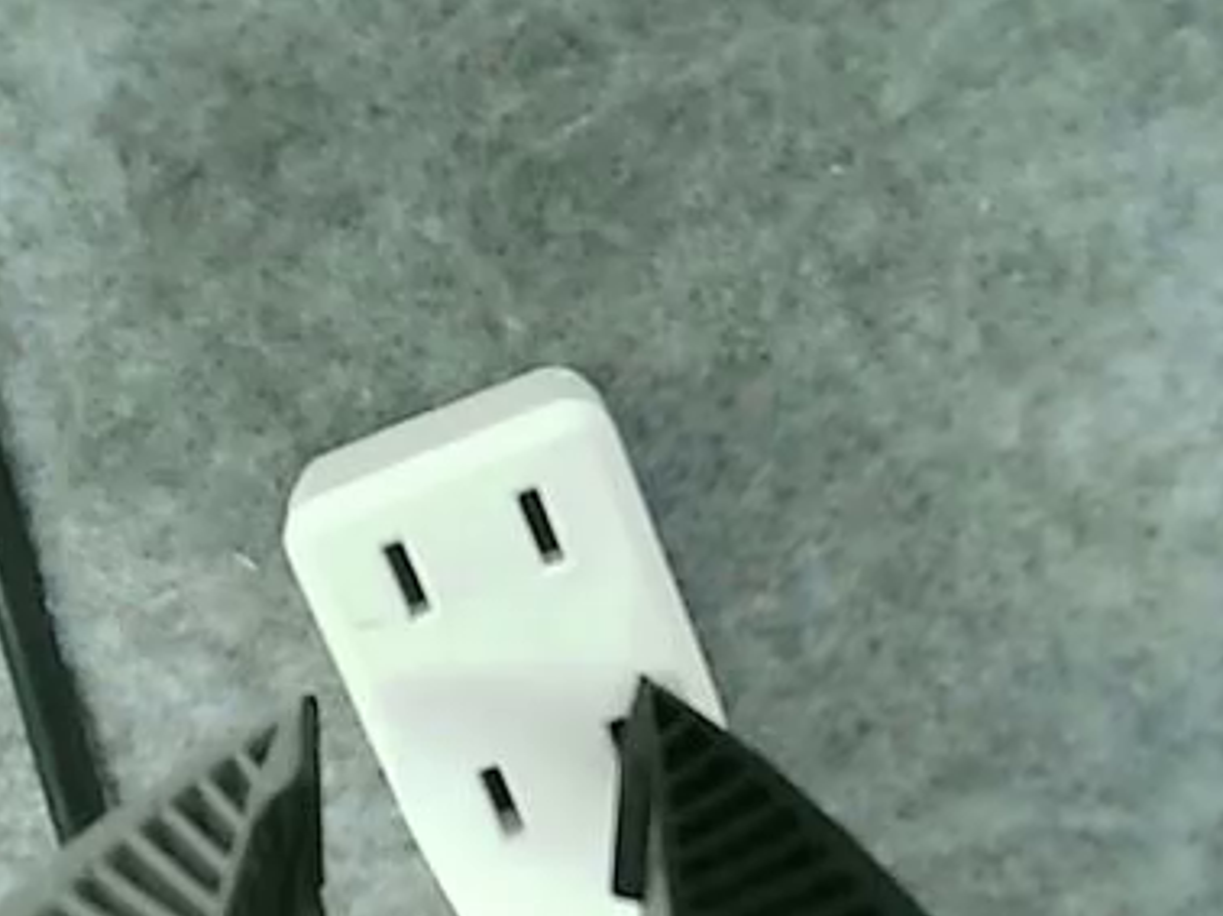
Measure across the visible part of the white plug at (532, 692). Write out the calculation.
Real size ≈ 2.8 cm
Endpoints: (375, 755), (690, 629)
Apparent size = sqrt((690 - 375)^2 + (755 - 629)^2) = 339 px
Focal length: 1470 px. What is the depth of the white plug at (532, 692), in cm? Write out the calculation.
Distance from the camera = focal length * real size / apparent size = 1470 * 2.8 / 339 = 12.1 cm
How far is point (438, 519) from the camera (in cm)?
11.5
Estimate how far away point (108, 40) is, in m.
0.123
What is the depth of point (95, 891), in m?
0.098
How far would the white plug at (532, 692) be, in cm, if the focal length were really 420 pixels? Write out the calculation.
Distance from the camera = focal length * real size / apparent size = 420 * 2.8 / 339 = 3.5 cm
